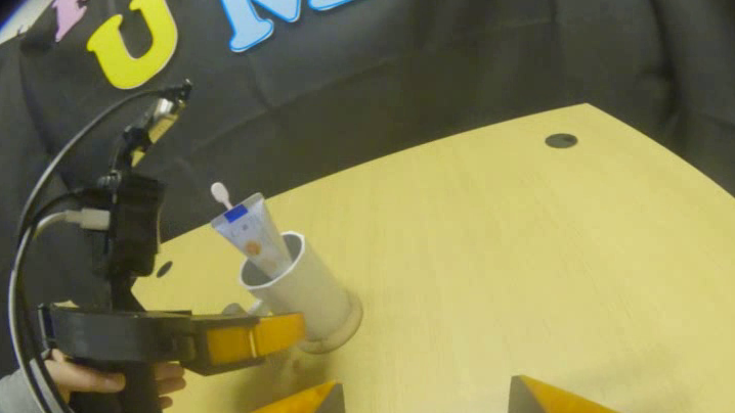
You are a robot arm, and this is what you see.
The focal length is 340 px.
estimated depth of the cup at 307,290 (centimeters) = 28.9
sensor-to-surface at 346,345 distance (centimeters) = 31.7
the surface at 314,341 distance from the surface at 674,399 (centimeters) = 35.1
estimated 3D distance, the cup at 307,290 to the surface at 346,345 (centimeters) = 8.8
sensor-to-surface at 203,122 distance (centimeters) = 69.1
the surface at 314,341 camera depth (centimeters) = 32.4
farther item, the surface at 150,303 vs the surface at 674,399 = surface at 150,303
